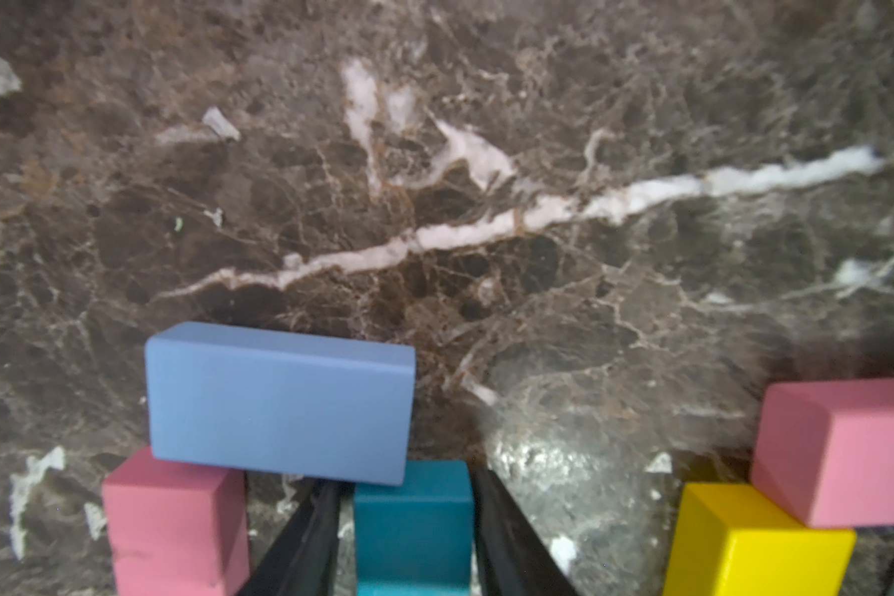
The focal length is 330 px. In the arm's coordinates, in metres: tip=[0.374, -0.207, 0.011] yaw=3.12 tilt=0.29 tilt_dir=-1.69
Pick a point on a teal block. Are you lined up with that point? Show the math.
Teal block: at (411, 524)
Where the gripper would land: (406, 487)
Error right in the picture ≈ 0.001 m
Error up in the picture ≈ 0.001 m
Picture right, in the arm's axes = (cos(yaw), sin(yaw)) = (cos(3.12), sin(3.12)) = (-1.000, 0.022)
Picture up, in the arm's axes = (-sin(yaw), cos(yaw)) = (-0.022, -1.000)
Move = error right · picture right + error up · picture up = 0.001 · (-1.000, 0.022) + 0.001 · (-0.022, -1.000) = (-0.001, -0.001) m
Target = tip + move = (0.374, -0.207) + (-0.001, -0.001) = (0.373, -0.208) m
Distance to move = √((-0.001)² + (-0.001)²) = 0.001 m
Lined up (within 0.02 m)? 0.001 < 0.02, so yes
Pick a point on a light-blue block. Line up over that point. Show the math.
Light-blue block: at (280, 403)
Where the gripper would land: (406, 487)
Error right in the picture ≈ -0.029 m
Error up in the picture ≈ 0.032 m
Picture right, in the arm's axes = (cos(yaw), sin(yaw)) = (cos(3.12), sin(3.12)) = (-1.000, 0.022)
Picture up, in the arm's axes = (-sin(yaw), cos(yaw)) = (-0.022, -1.000)
Move = error right · picture right + error up · picture up = -0.029 · (-1.000, 0.022) + 0.032 · (-0.022, -1.000) = (0.028, -0.033) m
Target = tip + move = (0.374, -0.207) + (0.028, -0.033) = (0.402, -0.240) m
Distance to move = √(0.028² + (-0.033)²) = 0.043 m
Lined up before moving (within 0.02 m)? 0.043 ≥ 0.02, so no
